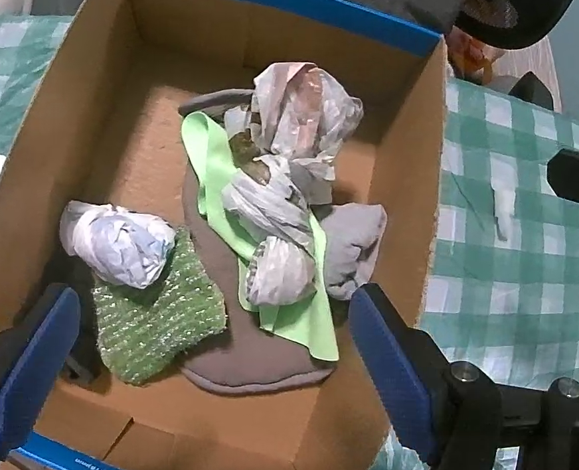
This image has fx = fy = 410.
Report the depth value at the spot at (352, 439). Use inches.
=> 8.4 inches
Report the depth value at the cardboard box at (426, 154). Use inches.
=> 9.1 inches
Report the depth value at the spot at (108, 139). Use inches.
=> 11.4 inches
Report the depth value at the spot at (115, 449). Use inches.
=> 8.2 inches
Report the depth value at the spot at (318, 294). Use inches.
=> 9.9 inches
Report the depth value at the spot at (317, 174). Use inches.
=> 9.1 inches
